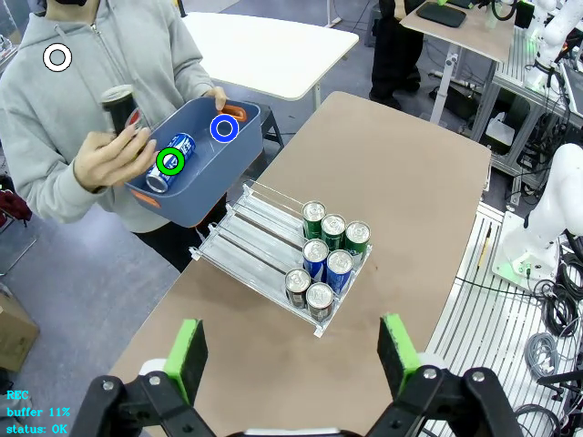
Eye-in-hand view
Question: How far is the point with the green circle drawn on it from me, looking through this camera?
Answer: Roughly 63.2 cm from the viewpoint.

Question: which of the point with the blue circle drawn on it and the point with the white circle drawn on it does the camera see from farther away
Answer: The point with the blue circle drawn on it, it's more distant.

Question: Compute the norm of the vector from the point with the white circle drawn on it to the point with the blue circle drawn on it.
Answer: roughly 42.3 cm

